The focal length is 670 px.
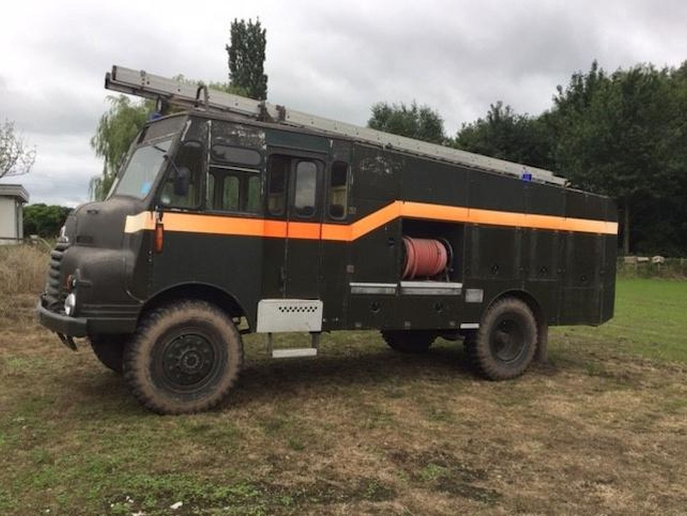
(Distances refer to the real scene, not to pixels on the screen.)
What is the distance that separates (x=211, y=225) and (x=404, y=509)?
3.25 metres

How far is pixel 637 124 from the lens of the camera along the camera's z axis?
36375 millimetres

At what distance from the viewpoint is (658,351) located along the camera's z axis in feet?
36.9

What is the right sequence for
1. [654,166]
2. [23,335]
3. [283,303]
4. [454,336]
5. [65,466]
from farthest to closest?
[654,166]
[23,335]
[454,336]
[283,303]
[65,466]

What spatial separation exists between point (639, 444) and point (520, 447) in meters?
1.15

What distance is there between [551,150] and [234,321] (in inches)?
1548

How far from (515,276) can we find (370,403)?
9.37 ft

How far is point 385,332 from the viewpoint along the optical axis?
959cm

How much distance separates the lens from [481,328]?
335 inches

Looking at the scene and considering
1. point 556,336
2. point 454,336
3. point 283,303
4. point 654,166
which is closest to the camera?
point 283,303

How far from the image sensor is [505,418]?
6828 mm

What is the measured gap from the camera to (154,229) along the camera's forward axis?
6.09 m

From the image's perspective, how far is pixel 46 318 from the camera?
6.30 meters

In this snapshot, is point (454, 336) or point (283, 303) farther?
point (454, 336)

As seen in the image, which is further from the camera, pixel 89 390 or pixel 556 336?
pixel 556 336

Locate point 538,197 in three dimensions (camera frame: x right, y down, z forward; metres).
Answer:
(2.59, -0.80, 8.95)

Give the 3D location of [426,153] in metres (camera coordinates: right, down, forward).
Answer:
(1.07, -1.35, 8.70)

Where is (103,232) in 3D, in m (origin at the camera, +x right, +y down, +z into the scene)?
(-2.20, -0.23, 6.20)

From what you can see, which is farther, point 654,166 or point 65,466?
point 654,166

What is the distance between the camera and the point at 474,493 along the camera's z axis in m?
4.80

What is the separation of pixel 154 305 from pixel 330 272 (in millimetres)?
1886

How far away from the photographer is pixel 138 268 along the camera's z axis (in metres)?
6.04

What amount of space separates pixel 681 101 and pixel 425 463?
3880cm
